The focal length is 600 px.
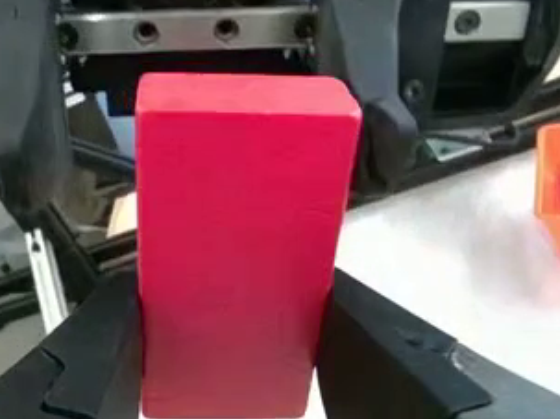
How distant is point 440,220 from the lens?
0.570m

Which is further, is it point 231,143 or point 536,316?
point 536,316

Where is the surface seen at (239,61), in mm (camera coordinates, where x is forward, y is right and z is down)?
(152, -11, -37)

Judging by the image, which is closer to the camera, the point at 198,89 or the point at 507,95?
the point at 198,89

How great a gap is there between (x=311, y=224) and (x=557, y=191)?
460 millimetres

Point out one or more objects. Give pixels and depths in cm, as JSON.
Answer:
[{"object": "red block", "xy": [241, 233], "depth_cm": 8.9}]

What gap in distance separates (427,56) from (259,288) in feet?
0.249

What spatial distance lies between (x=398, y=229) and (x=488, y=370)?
51.4cm

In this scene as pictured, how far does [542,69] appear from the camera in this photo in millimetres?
162

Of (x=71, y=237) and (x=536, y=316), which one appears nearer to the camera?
(x=536, y=316)

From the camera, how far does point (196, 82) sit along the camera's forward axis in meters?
0.086

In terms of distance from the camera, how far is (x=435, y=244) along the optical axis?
55.0 cm

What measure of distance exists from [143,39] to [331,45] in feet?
0.168

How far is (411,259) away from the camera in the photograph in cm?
54.5

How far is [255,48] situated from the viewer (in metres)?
0.149

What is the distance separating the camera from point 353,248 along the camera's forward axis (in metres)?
0.581

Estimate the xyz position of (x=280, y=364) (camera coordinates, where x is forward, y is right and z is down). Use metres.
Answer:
(0.103, 0.000, 0.026)

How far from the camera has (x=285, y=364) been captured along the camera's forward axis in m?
0.103
